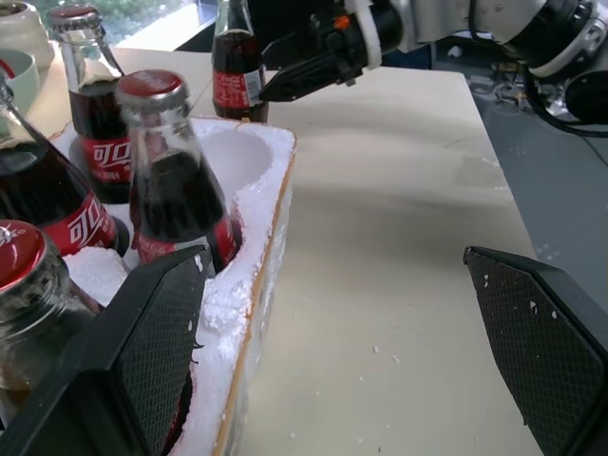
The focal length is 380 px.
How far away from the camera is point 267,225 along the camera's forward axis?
0.198 m

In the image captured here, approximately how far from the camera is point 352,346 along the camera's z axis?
0.247 metres

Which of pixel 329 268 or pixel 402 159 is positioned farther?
pixel 402 159

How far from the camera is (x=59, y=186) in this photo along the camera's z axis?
0.174 metres

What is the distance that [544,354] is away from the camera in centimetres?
6.9

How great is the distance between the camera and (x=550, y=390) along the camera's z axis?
6.7 centimetres

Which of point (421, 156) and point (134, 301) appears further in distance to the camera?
point (421, 156)

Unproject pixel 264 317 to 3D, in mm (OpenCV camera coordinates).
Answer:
(-25, 57, 241)

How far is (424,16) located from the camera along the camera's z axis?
288 millimetres

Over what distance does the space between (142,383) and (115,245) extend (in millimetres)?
163

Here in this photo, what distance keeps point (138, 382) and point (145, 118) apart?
115mm

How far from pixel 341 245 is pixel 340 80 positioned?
139 mm

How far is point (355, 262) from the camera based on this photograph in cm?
29.5

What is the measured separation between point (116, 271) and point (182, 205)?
0.155ft

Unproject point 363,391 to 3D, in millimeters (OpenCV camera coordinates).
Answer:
(36, 99, 227)

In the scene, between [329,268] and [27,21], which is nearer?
[329,268]

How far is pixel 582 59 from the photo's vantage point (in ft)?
0.944

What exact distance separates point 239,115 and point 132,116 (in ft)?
0.660

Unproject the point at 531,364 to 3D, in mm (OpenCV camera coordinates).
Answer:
(45, 26, 73)

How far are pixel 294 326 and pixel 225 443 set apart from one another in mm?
125

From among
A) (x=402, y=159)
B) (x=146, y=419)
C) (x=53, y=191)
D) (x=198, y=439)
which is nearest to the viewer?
(x=146, y=419)

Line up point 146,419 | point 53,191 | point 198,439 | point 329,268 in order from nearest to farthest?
1. point 146,419
2. point 198,439
3. point 53,191
4. point 329,268

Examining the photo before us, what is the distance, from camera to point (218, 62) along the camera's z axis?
1.030 ft
